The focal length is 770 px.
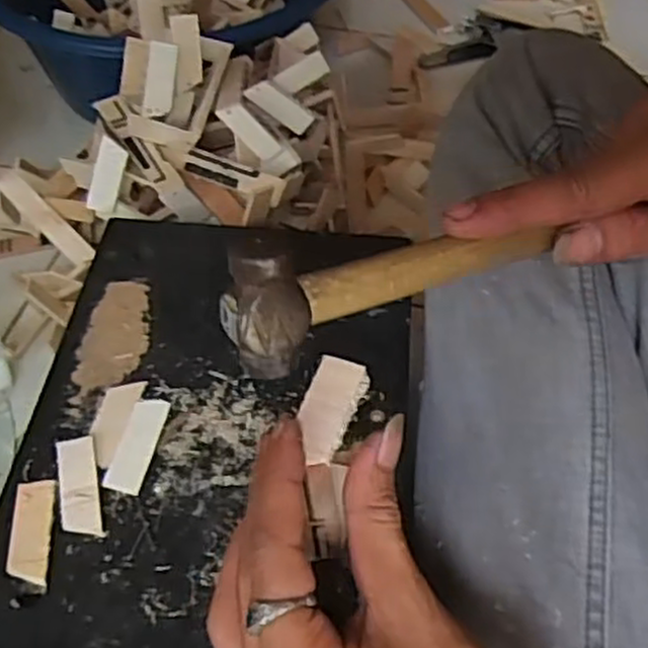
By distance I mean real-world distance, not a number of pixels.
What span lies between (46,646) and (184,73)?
0.362 metres

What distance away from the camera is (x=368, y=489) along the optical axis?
0.284 meters

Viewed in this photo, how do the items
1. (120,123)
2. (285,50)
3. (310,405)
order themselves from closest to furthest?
(310,405) < (120,123) < (285,50)

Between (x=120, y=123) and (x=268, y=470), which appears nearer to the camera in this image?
(x=268, y=470)

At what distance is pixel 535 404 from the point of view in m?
0.409

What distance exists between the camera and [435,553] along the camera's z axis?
411 mm

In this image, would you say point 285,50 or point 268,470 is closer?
point 268,470

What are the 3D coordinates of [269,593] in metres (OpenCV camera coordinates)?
(-0.017, 0.087, 0.253)

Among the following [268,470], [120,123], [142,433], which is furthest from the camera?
[120,123]

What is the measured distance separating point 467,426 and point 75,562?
21.0 cm

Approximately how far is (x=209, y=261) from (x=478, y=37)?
0.515 m

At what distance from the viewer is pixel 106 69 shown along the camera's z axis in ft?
2.100

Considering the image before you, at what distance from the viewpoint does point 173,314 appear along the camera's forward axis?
464 millimetres

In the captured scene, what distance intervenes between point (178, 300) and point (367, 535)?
235 mm

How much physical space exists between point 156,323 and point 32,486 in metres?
0.116

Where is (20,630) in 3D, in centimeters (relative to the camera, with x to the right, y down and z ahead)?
(-13.5, 13.6, 35.2)

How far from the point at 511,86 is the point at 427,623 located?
1.017 ft

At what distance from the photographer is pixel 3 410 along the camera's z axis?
22.45 inches

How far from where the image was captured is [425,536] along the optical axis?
0.420 meters

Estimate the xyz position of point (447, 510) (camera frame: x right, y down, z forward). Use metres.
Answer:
(0.065, 0.099, 0.412)

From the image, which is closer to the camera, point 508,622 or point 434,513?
point 508,622

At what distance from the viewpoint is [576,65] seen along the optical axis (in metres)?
0.443

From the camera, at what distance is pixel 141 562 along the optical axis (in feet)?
1.219
